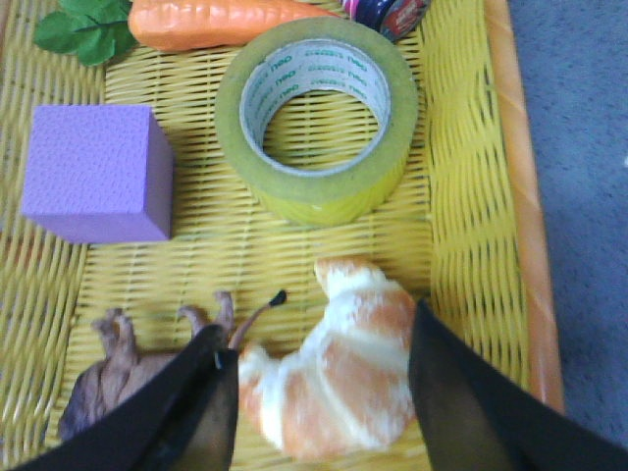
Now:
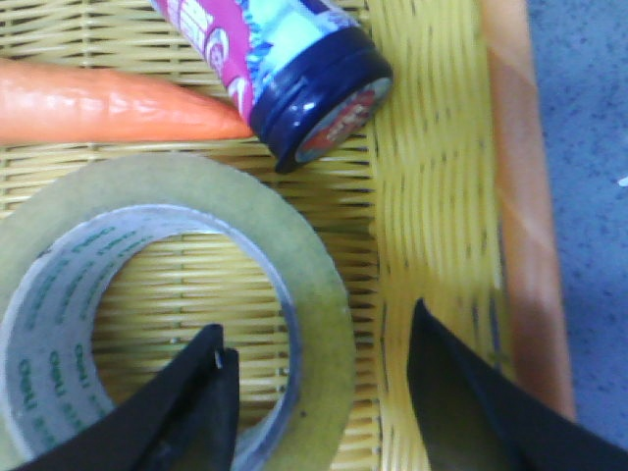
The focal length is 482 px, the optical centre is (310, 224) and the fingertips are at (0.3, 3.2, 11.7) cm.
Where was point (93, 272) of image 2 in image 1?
[269, 99]
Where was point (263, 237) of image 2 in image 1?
[369, 49]
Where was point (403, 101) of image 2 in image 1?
[437, 5]
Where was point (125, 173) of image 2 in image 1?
[299, 25]
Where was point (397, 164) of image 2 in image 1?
[436, 40]
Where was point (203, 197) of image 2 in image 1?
[338, 34]
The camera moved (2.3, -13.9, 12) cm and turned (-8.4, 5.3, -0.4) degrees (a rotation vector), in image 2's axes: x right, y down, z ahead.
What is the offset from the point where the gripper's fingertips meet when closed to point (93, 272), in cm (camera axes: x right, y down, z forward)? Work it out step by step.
Same point in image 1: (269, 99)
Lens distortion: small
Without the rotation = (269, 99) rotated by (8.4, -5.3, 0.4) degrees = (221, 17)
Disparity in y = 17 - 272 = -255 px
Pixels from centre = 17 - 224 = -207 px
Depth = (focal length * move down - pixels from centre * move ahead) / disparity = (482 * (-13.9) - (-207) * 12) / (-255) = (-6699.8 - (-2484)) / (-255) = -4215.8 / (-255) = 16.5 cm
Right of the camera = (x - centre x) * depth / focal length = (93 - 310) * 16.5 / 482 = -7.4 cm
Down from the camera = (y - centre y) * depth / focal length = (272 - 224) * 16.5 / 482 = 1.6 cm
From the fingertips = (right, down, depth) - fingertips = (-7.4, 1.6, 16.5) - (0.3, 3.2, 11.7) = (-7.7, -1.6, 4.8) cm
Between the fingers? no
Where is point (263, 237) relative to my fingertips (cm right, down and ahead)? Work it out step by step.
Same point in image 1: (369, 49)
Lens distortion: small
Without the rotation = (369, 49) rotated by (8.4, -5.3, 0.4) degrees = (328, -34)
Disparity in y = -34 - 237 = -271 px
Pixels from centre = -34 - 224 = -258 px
Depth = (focal length * move down - pixels from centre * move ahead) / disparity = (482 * (-13.9) - (-258) * 12) / (-271) = (-6699.8 - (-3096)) / (-271) = -3603.8 / (-271) = 13.3 cm
Right of the camera = (x - centre x) * depth / focal length = (263 - 310) * 13.3 / 482 = -1.3 cm
Down from the camera = (y - centre y) * depth / focal length = (237 - 224) * 13.3 / 482 = 0.4 cm
From the fingertips = (right, down, depth) - fingertips = (-1.3, 0.4, 13.3) - (0.3, 3.2, 11.7) = (-1.6, -2.8, 1.6) cm
Between the fingers? no
